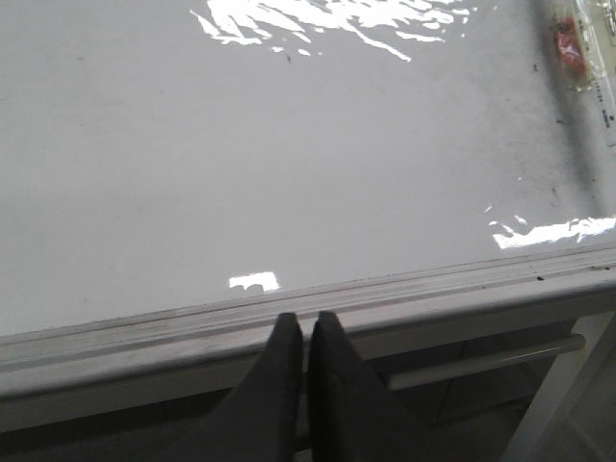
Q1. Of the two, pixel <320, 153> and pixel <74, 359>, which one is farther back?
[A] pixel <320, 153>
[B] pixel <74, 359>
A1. [A] pixel <320, 153>

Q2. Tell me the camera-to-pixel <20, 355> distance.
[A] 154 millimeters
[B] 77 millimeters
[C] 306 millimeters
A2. [A] 154 millimeters

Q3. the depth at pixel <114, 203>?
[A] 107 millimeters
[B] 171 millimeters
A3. [B] 171 millimeters

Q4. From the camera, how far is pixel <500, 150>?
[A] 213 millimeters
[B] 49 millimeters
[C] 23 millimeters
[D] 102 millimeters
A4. [A] 213 millimeters

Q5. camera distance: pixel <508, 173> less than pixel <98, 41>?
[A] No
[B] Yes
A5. [A] No

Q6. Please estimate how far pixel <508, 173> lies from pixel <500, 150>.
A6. 11 millimeters

